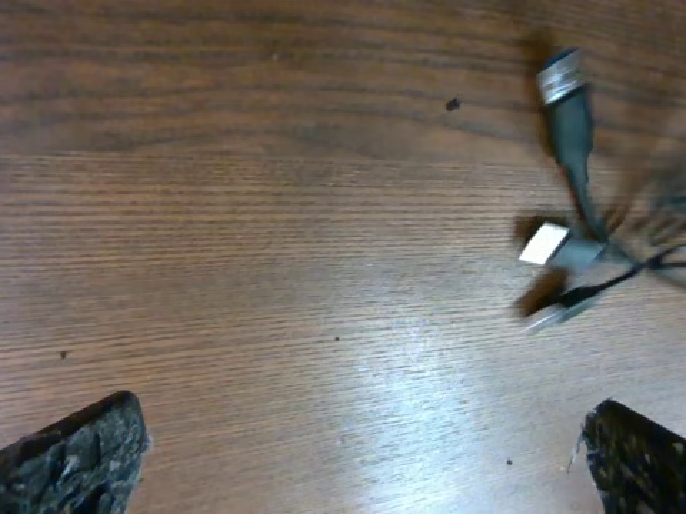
How far away does point <442, 313> sit from the point where this was shot?
Options: 17.8 centimeters | 9.3 centimeters
17.8 centimeters

How far away does point <76, 214> sit from the point where this was shot?
Options: 40.3 centimeters | 22.5 centimeters | 7.0 centimeters | 12.6 centimeters
12.6 centimeters

How far away does point <157, 403> sit from the point where this was shot?
Options: 24.4 centimeters | 15.6 centimeters | 9.9 centimeters | 6.4 centimeters
15.6 centimeters

How far away does point <197, 380> sit from the point where this was shot?
Options: 15.7 centimeters | 8.3 centimeters | 29.4 centimeters
15.7 centimeters

How far away does point <143, 336> sit from the point where this was shot?
Options: 9.8 centimeters | 14.5 centimeters | 21.3 centimeters
14.5 centimeters

